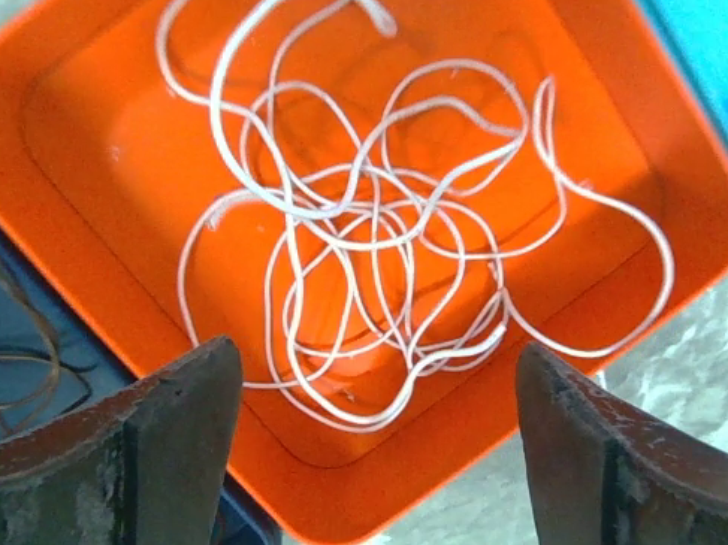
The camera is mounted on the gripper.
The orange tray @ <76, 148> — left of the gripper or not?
yes

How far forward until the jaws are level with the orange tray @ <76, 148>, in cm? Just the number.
9.4

